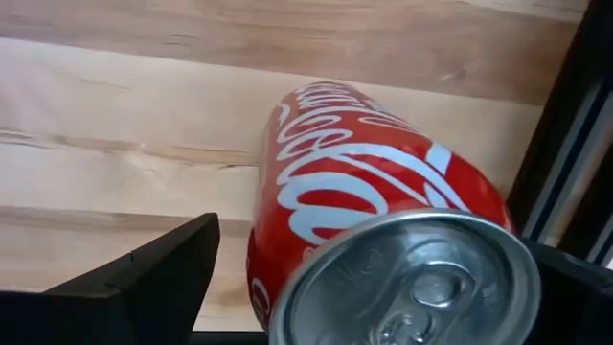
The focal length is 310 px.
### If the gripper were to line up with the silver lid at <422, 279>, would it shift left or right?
Right

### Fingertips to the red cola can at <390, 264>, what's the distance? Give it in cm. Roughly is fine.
5 cm

